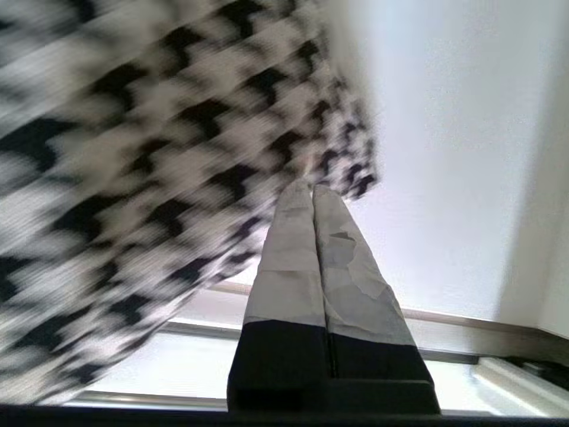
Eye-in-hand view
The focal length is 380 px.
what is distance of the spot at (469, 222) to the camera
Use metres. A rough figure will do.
about 0.25 m
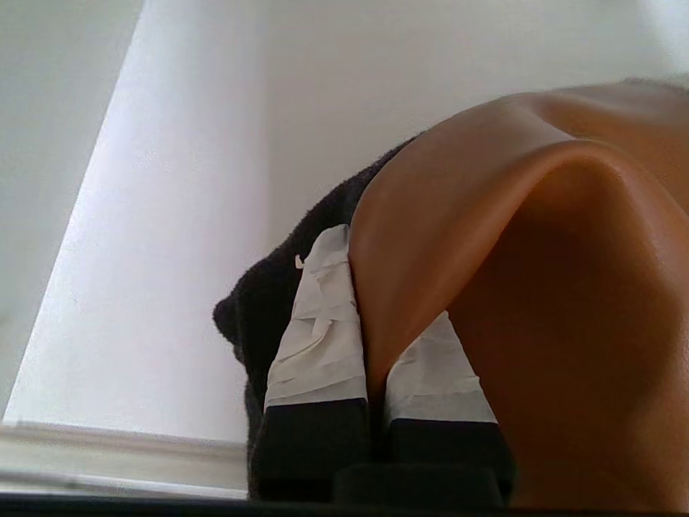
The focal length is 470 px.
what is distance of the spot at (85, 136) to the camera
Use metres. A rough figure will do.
about 0.31 m
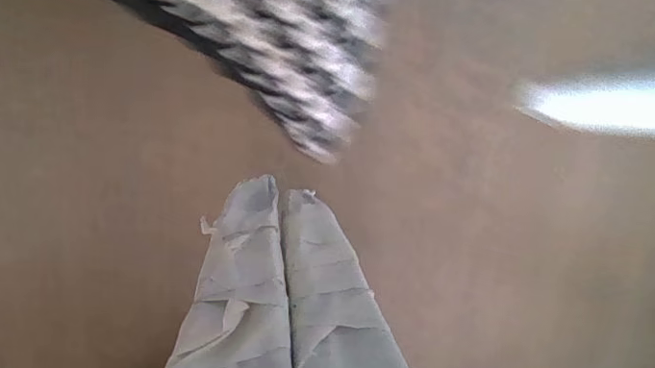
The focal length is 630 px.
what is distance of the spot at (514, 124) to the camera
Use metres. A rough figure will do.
about 0.86 m
